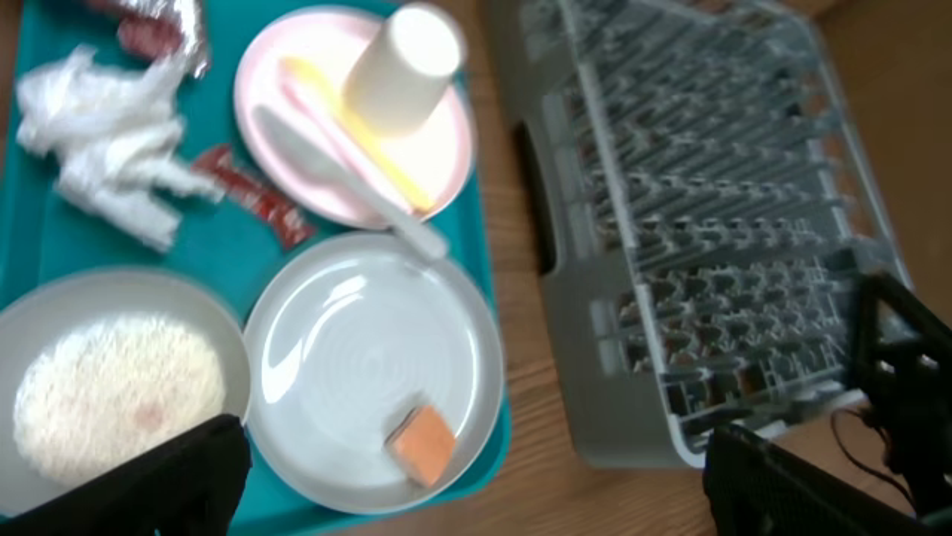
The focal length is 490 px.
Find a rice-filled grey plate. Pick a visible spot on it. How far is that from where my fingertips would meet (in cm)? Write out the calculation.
Where the fingertips would meet: at (472, 440), depth ≈ 9.5 cm
Rice-filled grey plate: at (61, 319), depth ≈ 25.6 cm
Ahead = object depth − fingertip depth = 25.6 − 9.5 = 16.1 cm
Right of the fingertips ≈ -22.2 cm
Down from the fingertips ≈ -0.7 cm
Straight-line distance = √(ahead² + right² + down²) = √(16.1² + (-22.2)² + (-0.7)²) = 27.4 cm
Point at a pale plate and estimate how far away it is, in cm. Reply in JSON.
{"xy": [322, 34], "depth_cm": 37.6}
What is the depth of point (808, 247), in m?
0.643
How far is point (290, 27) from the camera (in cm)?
36.0
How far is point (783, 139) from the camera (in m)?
0.622
